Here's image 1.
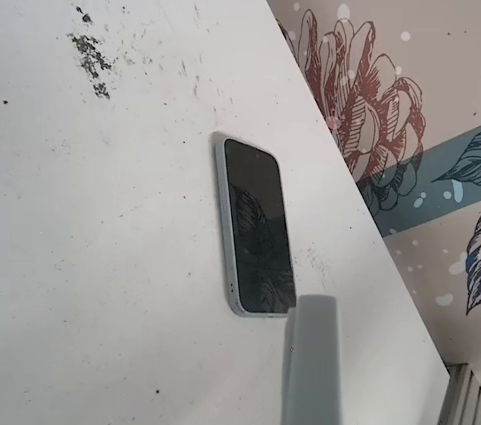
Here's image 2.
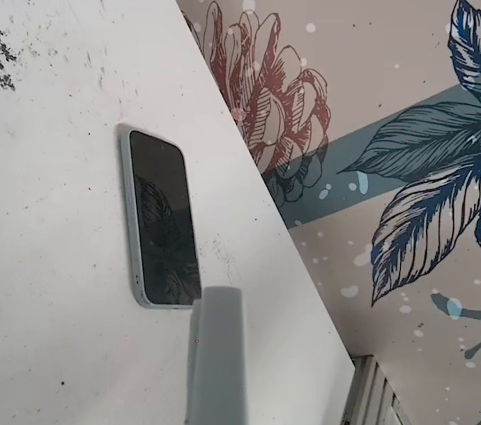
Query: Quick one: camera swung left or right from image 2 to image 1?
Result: left
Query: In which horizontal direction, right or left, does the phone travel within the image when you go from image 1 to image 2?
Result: left
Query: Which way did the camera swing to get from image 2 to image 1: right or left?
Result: left
